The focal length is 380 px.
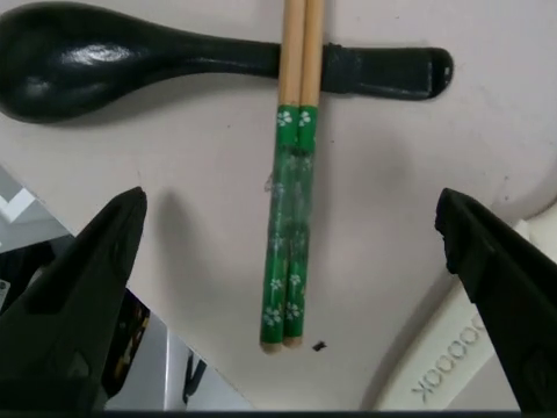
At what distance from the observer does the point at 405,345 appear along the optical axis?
0.137 metres

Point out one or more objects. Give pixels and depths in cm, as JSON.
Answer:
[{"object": "chopsticks", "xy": [290, 250], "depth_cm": 10.8}]

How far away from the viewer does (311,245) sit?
5.13 inches

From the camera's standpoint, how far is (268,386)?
0.449 feet

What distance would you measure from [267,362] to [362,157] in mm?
80

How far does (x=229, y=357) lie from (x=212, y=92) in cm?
9.4

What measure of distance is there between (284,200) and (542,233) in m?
0.090

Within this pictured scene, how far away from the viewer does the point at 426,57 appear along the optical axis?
126 mm

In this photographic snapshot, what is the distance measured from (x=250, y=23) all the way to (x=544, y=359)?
12.7cm

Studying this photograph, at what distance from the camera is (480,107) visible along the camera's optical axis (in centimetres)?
13.1

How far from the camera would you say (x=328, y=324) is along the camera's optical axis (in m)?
0.134

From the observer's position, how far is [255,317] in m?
0.135

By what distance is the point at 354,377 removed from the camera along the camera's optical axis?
136mm

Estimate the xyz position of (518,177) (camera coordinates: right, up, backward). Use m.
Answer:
(0.084, 0.011, -0.135)

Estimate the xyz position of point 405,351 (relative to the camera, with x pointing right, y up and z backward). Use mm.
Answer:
(46, -51, -137)
